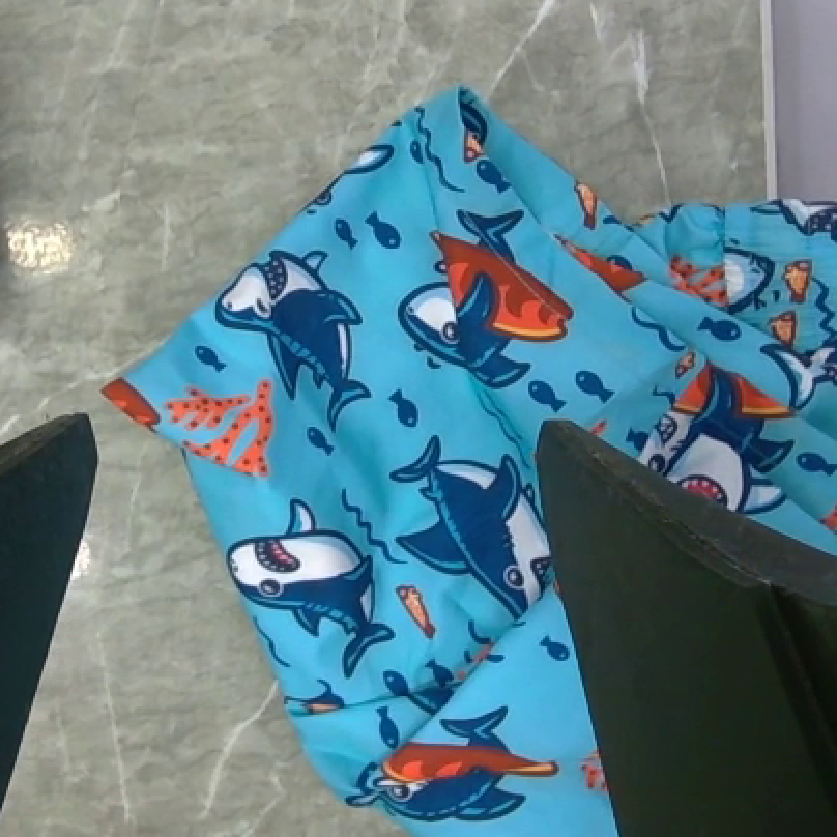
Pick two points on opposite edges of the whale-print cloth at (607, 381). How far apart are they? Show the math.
True span ~ 28.6 cm
Endpoints: (281, 683), (802, 203)
Span in the image = sqrt((802 - 281)**2 + (683 - 203)**2) = 708 px
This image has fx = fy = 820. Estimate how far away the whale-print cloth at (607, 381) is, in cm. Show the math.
Distance from the camera = focal length * true span / span in the image = 820 * 28.6 / 708 = 33.1 cm
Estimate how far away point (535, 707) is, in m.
0.32
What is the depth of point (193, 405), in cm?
30.9
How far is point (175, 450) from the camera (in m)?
0.36
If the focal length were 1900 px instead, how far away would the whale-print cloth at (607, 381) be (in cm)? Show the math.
Distance from the camera = focal length * true span / span in the image = 1900 * 28.6 / 708 = 76.8 cm
